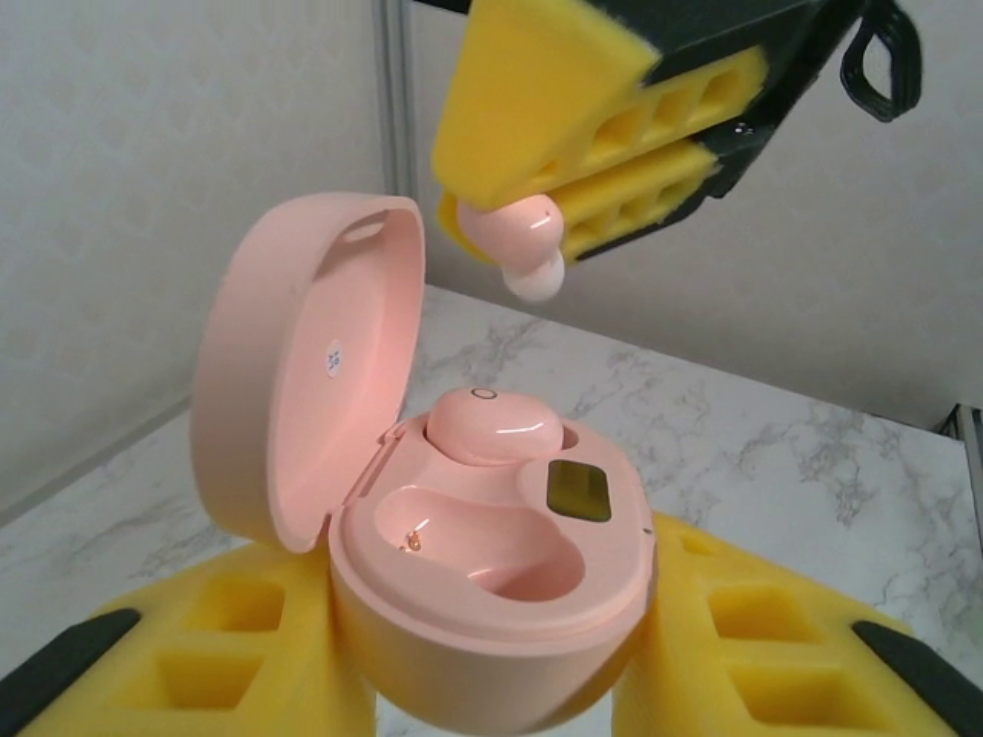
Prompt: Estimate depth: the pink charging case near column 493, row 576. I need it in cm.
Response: 7.0cm.

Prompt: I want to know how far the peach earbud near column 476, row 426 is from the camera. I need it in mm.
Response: 86mm.

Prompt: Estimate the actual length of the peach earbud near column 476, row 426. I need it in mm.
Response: 21mm.

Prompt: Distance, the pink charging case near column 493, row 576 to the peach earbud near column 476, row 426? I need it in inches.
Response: 0.9in.

